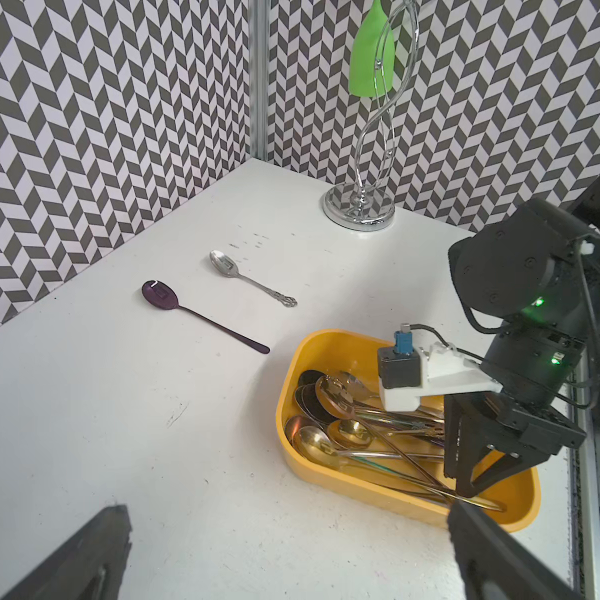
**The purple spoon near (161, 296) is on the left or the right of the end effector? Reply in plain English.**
With respect to the fingers, the purple spoon near (161, 296) is located on the left.

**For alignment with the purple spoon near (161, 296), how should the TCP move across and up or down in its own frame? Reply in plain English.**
To line the gripper up with the purple spoon near (161, 296) in its own frame, it should move 154 millimetres to the left and 114 millimetres down.

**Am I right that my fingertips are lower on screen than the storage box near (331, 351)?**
Yes.

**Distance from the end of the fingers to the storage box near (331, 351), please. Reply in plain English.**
Measured from the fingertips, the storage box near (331, 351) is 351 millimetres away.

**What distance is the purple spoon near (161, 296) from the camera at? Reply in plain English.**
In this image, the depth of the purple spoon near (161, 296) is roughly 501 millimetres.

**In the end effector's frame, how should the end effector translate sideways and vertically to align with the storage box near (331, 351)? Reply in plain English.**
The in-plane displacement from the gripper axis to the storage box near (331, 351) amounts to 86 millimetres to the right and 146 millimetres down.

